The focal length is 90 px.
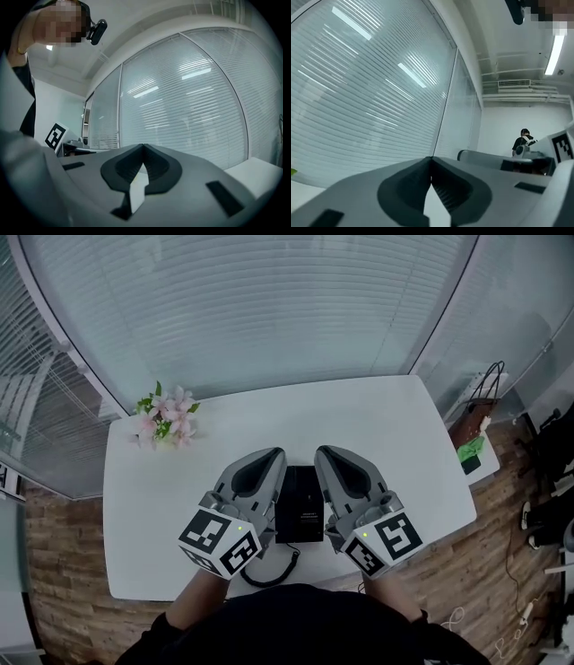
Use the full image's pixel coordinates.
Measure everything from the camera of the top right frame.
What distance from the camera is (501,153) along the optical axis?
203.6cm

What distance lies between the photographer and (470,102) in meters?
1.60

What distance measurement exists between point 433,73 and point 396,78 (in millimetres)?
349

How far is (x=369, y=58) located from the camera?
0.33 meters

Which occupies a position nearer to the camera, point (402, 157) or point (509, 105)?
point (402, 157)

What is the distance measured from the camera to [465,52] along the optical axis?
127.5cm

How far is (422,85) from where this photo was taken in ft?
2.06

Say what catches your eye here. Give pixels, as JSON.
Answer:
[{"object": "distant person", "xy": [523, 140]}]

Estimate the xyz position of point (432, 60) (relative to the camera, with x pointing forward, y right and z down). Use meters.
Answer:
(0.703, 0.005, -0.430)

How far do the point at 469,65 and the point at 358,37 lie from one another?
63.03 inches

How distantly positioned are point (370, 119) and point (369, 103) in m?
0.07

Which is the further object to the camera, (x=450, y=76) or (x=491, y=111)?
(x=491, y=111)

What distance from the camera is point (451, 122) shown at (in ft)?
3.18

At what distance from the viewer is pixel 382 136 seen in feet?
1.37

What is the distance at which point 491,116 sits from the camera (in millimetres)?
2503

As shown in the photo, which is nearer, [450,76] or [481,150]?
[450,76]

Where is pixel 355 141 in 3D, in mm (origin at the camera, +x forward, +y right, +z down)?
(318, -318, 119)

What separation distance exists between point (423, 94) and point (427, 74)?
0.543 feet
